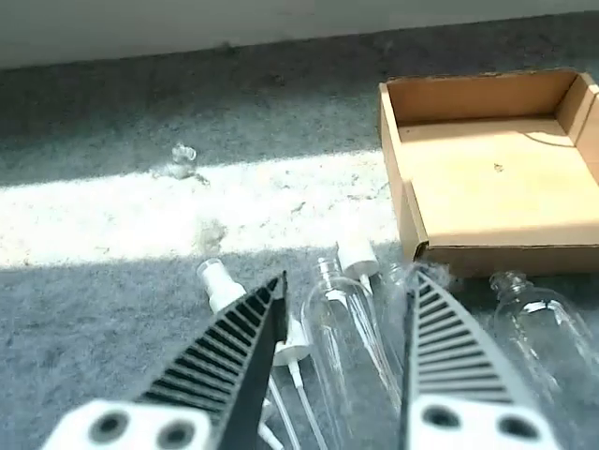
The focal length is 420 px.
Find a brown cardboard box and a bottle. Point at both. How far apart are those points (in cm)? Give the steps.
Brown cardboard box: at (491, 155), depth ~ 32.2 cm
Bottle: at (357, 379), depth ~ 23.0 cm
Difference in the image plane ~ 17.8 cm
Depth difference = 32.2 - 23.0 = 9.2 cm
Straight-line distance = sqrt(difference in the image plane**2 + depth difference**2) = sqrt(17.8**2 + 9.2**2) = 20.0 cm
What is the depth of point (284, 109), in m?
0.372
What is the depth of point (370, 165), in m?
0.325
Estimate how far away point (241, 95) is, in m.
0.388
